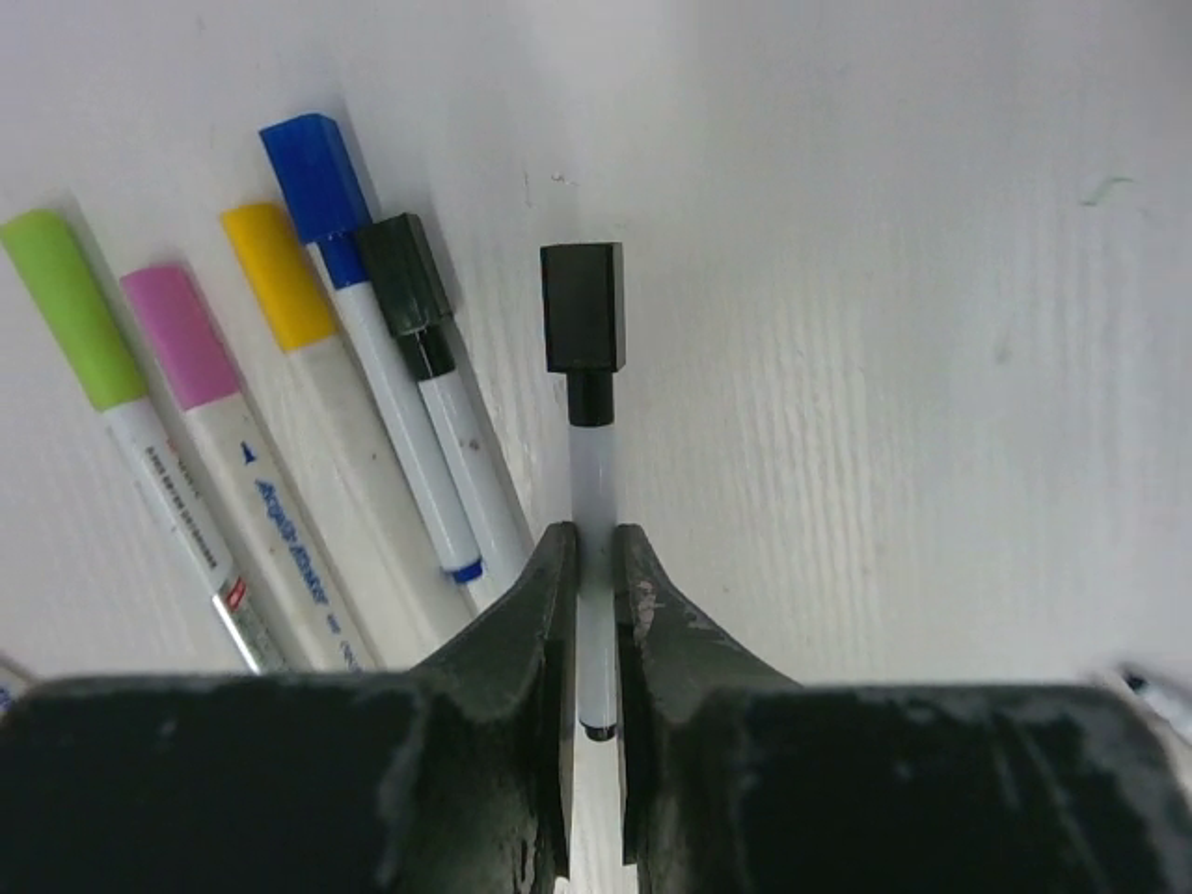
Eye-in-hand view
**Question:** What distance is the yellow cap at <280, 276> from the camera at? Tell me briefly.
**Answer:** The distance from the camera to the yellow cap at <280, 276> is 5.9 in.

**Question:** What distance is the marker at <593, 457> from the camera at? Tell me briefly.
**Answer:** The distance from the camera to the marker at <593, 457> is 5.4 in.

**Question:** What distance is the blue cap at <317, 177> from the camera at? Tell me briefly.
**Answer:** The distance from the camera to the blue cap at <317, 177> is 5.6 in.

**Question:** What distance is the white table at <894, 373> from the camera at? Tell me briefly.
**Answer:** The distance from the camera to the white table at <894, 373> is 6.4 in.

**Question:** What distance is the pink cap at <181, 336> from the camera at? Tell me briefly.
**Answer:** The distance from the camera to the pink cap at <181, 336> is 6.0 in.

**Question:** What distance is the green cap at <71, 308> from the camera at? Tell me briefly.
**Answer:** The distance from the camera to the green cap at <71, 308> is 6.0 in.

